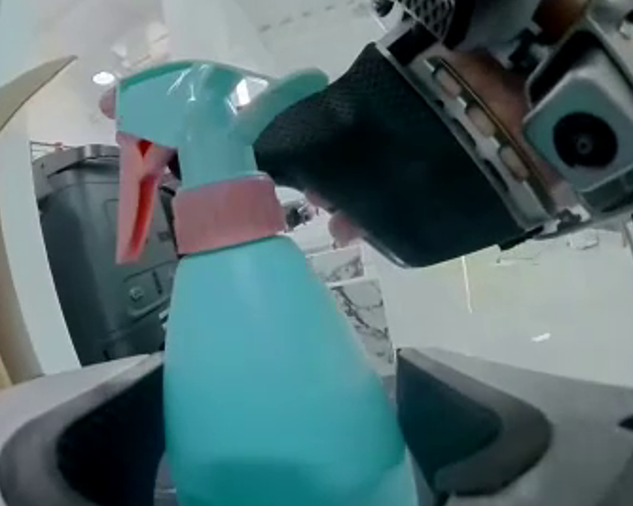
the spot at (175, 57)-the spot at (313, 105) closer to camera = spot at (313, 105)
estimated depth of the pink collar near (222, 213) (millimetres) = 87
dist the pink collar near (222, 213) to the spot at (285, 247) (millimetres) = 23
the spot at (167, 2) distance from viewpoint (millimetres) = 1001
